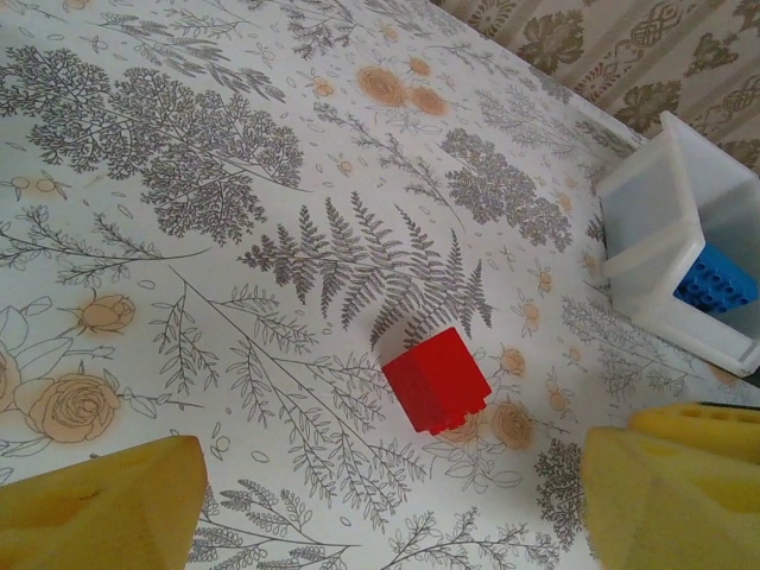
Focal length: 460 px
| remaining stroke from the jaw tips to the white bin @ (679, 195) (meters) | 0.254 |
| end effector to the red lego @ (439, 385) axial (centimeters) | 10.7 |
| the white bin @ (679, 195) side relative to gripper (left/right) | right |
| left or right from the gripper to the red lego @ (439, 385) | right |
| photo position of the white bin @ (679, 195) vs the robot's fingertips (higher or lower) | higher |
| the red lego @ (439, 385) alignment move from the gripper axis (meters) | 0.024 to the right / 0.066 down |
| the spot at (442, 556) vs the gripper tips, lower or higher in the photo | lower |
